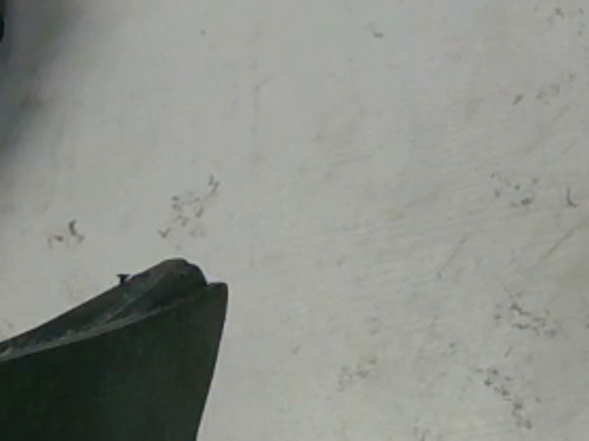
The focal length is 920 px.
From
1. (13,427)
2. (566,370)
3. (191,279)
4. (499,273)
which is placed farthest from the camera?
(499,273)

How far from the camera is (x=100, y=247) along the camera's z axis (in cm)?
48.5

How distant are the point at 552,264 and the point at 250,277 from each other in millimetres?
142

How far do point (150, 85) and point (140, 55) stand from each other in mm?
23

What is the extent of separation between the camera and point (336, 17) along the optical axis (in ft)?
1.560

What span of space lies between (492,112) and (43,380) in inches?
13.39

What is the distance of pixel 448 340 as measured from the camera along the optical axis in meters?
0.383

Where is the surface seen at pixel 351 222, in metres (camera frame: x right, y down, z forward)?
(0.028, 0.001, 0.426)

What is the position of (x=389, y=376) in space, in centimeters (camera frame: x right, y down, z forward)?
(4.1, 6.5, 38.9)

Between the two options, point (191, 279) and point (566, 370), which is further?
point (566, 370)

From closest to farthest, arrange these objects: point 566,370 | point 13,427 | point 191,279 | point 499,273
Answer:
1. point 13,427
2. point 191,279
3. point 566,370
4. point 499,273

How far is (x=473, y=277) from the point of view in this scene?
15.29 inches

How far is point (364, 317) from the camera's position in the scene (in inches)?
15.93

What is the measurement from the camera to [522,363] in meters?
0.365

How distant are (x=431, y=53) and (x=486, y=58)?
0.029 m

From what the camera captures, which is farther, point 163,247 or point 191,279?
point 163,247

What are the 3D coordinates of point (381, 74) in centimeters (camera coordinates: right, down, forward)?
(4.4, -7.2, 45.0)

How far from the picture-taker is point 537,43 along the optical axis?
0.417m

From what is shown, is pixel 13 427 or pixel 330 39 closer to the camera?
pixel 13 427

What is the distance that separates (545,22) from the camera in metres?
0.420

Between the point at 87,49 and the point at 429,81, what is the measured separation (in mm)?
211

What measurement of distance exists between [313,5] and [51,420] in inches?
16.12

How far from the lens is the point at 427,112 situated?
0.430 metres
